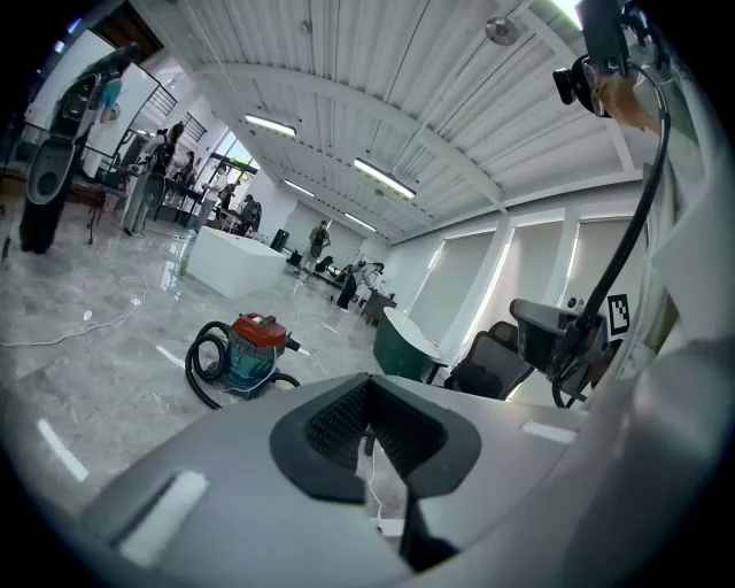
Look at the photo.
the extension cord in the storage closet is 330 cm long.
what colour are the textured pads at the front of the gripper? the pads are black.
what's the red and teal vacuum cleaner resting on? the shiny grey floor
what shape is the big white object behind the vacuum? it's a rectangular box shape.
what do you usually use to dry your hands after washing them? a towel
Compare the spot at pixel <481, 258> with the vacuum cleaner at pixel <253, 350>: which one is closer to the camera? vacuum cleaner at pixel <253, 350>
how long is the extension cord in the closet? 330 cm
